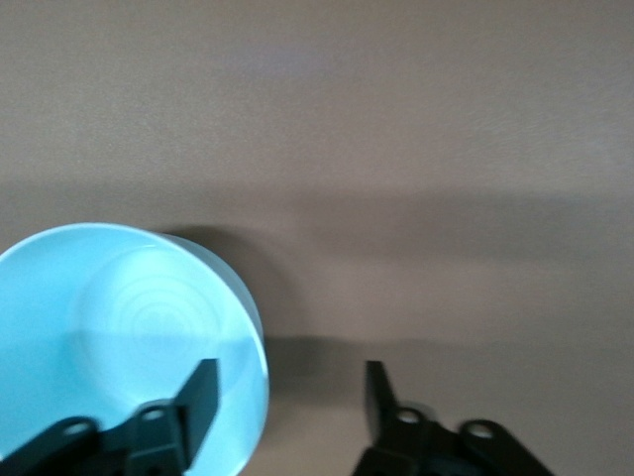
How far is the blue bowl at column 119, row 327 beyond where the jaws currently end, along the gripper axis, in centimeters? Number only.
1.7
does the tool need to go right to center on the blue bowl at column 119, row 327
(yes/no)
no
